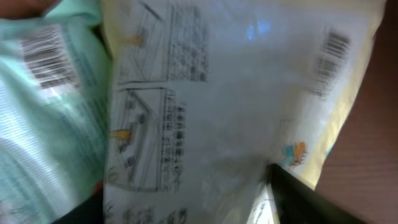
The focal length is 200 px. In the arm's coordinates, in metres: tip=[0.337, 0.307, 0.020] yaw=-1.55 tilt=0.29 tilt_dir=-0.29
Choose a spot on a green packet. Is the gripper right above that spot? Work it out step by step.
Green packet: at (37, 93)
Spot straight below the gripper: (196, 184)
Offset right in the image ≈ -0.065 m
Offset up in the image ≈ 0.044 m
Image right, in the arm's axes = (cos(yaw), sin(yaw)) = (cos(-1.55), sin(-1.55)) = (0.021, -1.000)
Image up, in the arm's axes = (-sin(yaw), cos(yaw)) = (1.000, 0.021)
Move = offset right × image right + offset up × image up = -0.065 × (0.021, -1.000) + 0.044 × (1.000, 0.021) = (0.043, 0.066) m
Target = tip + move = (0.337, 0.307) + (0.043, 0.066) = (0.380, 0.373) m
Distance to move = √(0.043² + 0.066²) = 0.079 m
Lined up (within 0.02 m)? 0.079 ≥ 0.02, so no
